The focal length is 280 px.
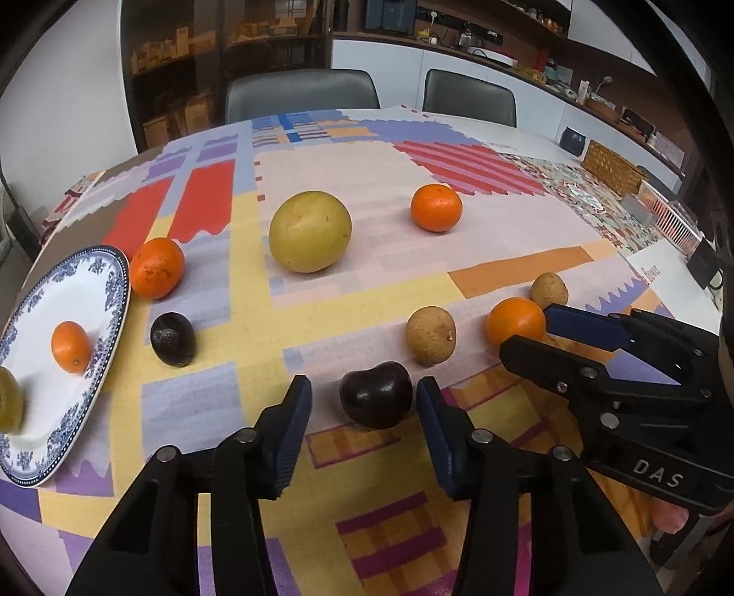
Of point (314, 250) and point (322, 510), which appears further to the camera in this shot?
point (314, 250)

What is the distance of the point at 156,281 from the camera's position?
0.134 meters

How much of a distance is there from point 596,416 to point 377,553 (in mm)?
95

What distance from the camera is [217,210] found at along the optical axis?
217mm

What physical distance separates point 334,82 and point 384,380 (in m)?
0.699

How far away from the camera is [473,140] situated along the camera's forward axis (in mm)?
419

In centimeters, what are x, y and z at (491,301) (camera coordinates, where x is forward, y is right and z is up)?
(16.9, 8.2, 0.7)

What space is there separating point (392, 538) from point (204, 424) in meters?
0.097

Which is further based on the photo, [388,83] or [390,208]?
[388,83]

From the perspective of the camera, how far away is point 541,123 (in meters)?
1.178

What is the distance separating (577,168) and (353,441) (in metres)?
0.800

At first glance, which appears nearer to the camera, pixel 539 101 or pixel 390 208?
pixel 390 208

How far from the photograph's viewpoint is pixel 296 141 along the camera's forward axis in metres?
0.342

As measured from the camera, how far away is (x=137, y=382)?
0.115 metres

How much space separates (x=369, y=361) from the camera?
0.451ft

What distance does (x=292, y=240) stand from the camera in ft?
0.470

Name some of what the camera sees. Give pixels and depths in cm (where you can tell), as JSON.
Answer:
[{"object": "blue-rimmed white plate", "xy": [113, 294]}, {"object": "dark plum", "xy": [376, 393], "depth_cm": 10.4}, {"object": "white rack", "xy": [670, 220]}, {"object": "wicker basket", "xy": [613, 168]}, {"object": "large yellow pear", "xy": [310, 230], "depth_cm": 14.3}]

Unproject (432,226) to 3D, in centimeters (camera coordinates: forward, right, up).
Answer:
(19.8, 5.1, 6.3)
